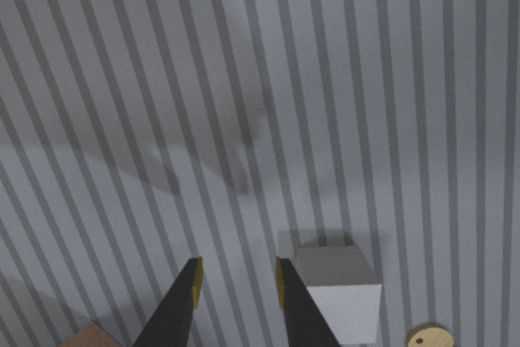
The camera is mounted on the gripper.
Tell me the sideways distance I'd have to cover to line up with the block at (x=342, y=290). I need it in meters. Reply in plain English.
The lateral move that lines the hand up with the block at (x=342, y=290) is 0.043 m to the right.
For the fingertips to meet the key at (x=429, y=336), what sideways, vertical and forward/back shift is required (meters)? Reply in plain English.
Using the gripper's own axes, the move from the fingertips to the key at (x=429, y=336) is 0.103 m to the right, 0.071 m down and 0.041 m forward.
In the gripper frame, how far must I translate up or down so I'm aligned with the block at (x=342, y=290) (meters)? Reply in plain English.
In the gripper frame, the vertical correction needed to align with the block at (x=342, y=290) is 0.020 m down.
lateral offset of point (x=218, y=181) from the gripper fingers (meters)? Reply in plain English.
For the fingers to line up with point (x=218, y=181), the hand should shift 0.011 m to the left.
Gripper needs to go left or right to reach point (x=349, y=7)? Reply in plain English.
With the gripper as reference, point (x=349, y=7) sits to the right.
